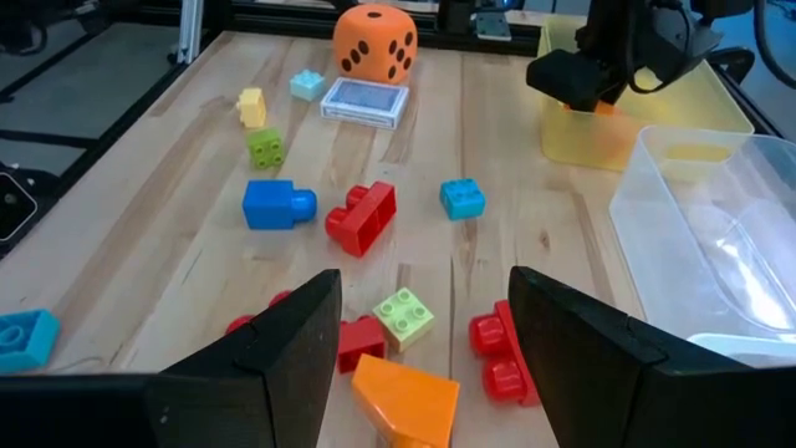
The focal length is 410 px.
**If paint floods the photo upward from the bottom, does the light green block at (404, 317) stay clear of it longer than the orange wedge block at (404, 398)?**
Yes.

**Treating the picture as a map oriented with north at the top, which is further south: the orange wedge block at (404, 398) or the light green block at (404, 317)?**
The orange wedge block.

